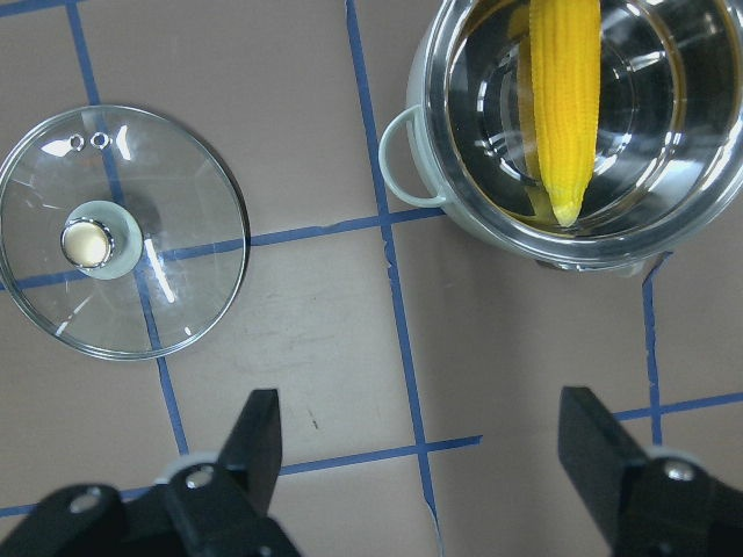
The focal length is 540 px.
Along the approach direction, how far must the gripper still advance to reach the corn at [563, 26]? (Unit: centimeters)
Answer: Looks like 27.6 cm.
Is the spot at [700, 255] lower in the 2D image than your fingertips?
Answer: No.
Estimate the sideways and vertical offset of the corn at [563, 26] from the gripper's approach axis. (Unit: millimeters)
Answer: It's 114 mm right and 168 mm up.
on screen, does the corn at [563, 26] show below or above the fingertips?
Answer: In the image, the corn at [563, 26] is above the fingertips.
